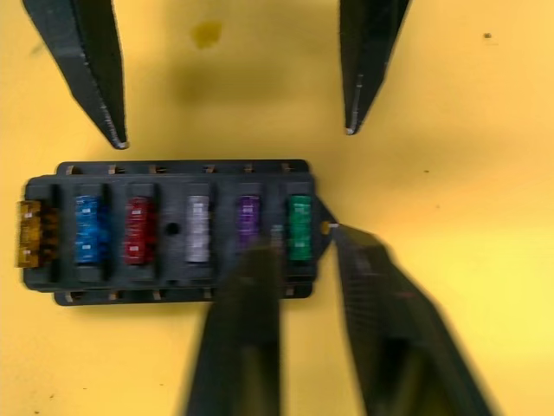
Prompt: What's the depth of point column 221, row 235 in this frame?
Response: About 10.4 centimeters.

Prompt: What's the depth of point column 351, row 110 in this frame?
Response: About 10.2 centimeters.

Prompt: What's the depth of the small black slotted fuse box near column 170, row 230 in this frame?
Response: About 10.4 centimeters.

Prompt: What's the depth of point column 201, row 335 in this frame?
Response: About 6.5 centimeters.

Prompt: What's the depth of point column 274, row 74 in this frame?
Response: About 13.5 centimeters.

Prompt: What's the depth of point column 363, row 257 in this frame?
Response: About 7.8 centimeters.

